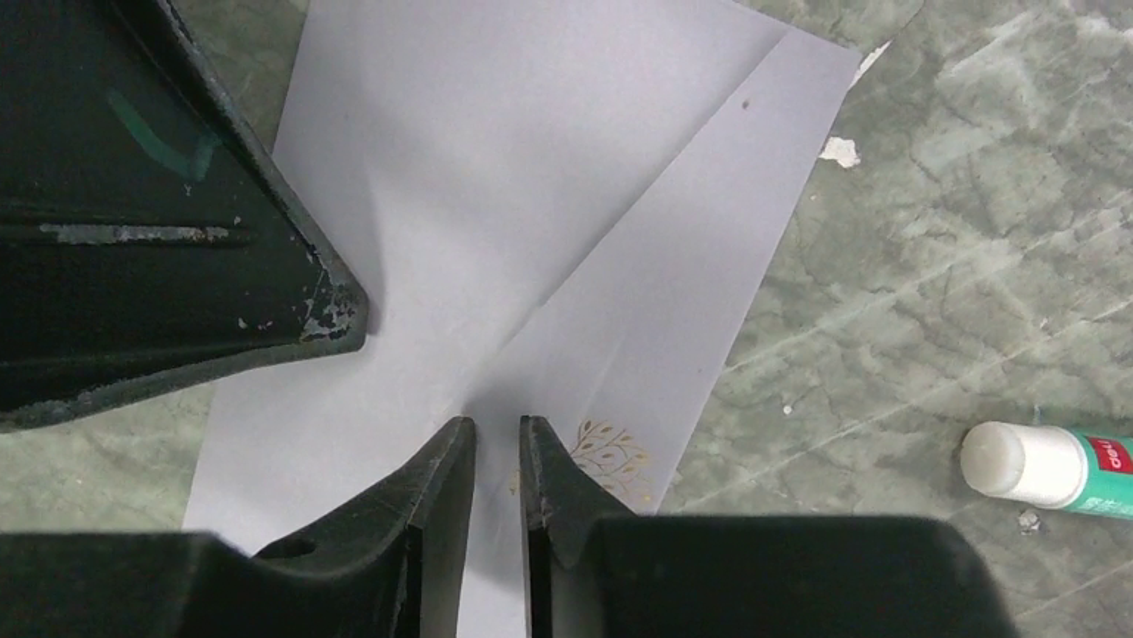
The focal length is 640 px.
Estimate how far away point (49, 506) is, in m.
0.158
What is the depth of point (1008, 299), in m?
0.150
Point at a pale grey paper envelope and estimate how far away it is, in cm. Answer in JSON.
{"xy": [503, 162], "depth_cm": 13.7}
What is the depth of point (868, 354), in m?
0.153
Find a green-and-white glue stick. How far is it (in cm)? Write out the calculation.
Pixel: (1048, 463)
Edge pixels: (1043, 507), (1053, 427)
Size in pixels = √((1053 − 1043)² + (507 − 427)²) = 81 px
True size ≈ 1.9 cm
Depth = focal length × true size ÷ size in pixels = 640 × 1.9 ÷ 81 = 15.0 cm
